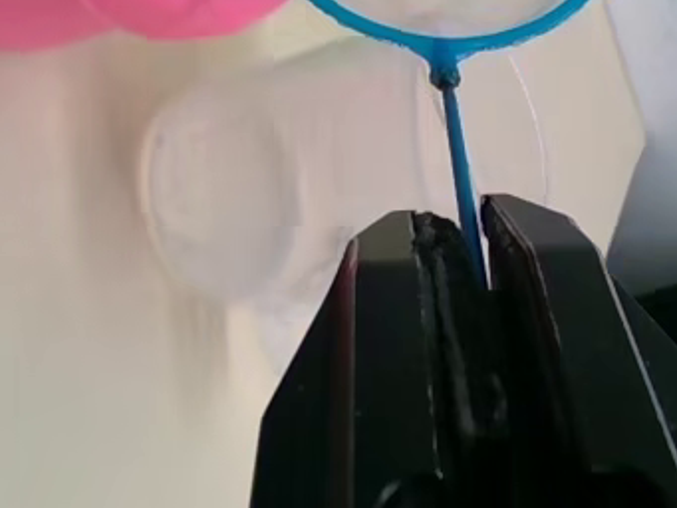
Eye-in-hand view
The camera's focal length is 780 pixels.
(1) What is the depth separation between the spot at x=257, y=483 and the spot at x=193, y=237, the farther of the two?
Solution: 192 millimetres
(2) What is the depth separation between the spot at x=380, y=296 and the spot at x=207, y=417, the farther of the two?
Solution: 192 millimetres
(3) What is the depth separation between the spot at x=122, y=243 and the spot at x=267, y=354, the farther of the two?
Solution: 39 millimetres
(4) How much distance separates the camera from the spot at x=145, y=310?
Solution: 248 millimetres
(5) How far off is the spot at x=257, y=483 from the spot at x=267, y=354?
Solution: 222 millimetres
